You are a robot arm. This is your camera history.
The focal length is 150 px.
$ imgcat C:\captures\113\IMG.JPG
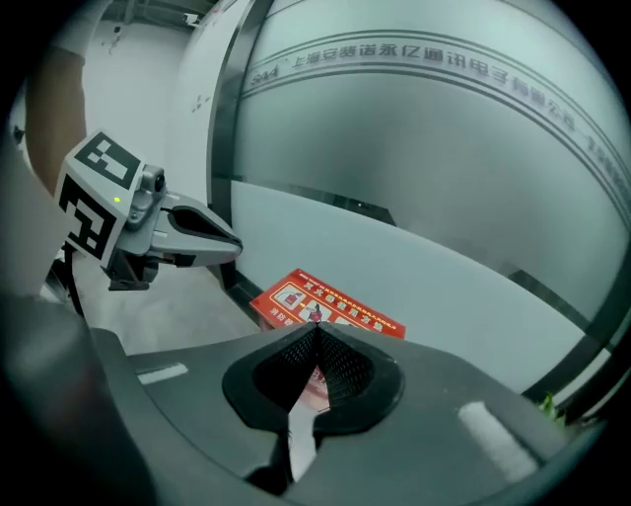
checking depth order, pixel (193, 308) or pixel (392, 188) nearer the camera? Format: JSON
{"answer": "pixel (392, 188)"}

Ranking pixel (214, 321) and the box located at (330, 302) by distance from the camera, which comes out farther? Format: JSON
{"answer": "pixel (214, 321)"}

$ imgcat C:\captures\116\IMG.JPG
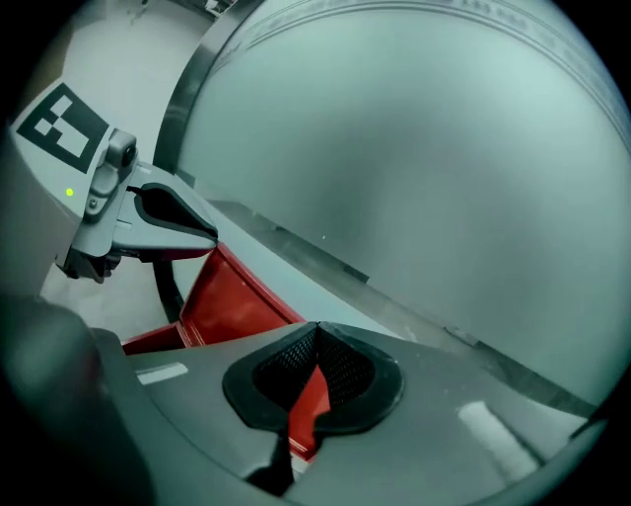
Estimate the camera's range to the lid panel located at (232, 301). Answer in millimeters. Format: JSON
{"answer_mm": 232}

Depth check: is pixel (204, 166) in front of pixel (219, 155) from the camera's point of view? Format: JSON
{"answer": false}

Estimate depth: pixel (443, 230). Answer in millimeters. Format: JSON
{"answer_mm": 111}

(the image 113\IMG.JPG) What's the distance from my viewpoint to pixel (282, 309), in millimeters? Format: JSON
{"answer_mm": 333}

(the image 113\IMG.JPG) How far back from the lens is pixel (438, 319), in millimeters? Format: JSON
{"answer_mm": 379}

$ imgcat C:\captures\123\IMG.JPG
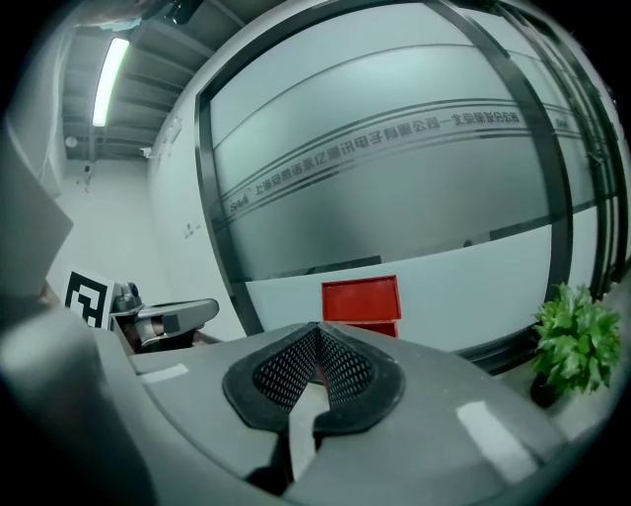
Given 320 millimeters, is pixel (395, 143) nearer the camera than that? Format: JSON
{"answer": false}

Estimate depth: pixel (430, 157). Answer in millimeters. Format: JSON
{"answer_mm": 470}

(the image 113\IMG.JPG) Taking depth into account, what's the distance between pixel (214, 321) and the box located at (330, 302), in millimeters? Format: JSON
{"answer_mm": 891}

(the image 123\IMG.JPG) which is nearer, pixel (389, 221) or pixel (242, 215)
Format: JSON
{"answer": "pixel (389, 221)"}

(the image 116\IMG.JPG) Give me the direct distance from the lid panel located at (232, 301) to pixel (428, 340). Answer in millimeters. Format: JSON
{"answer_mm": 292}

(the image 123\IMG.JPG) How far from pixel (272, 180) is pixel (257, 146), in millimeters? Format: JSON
{"answer_mm": 269}

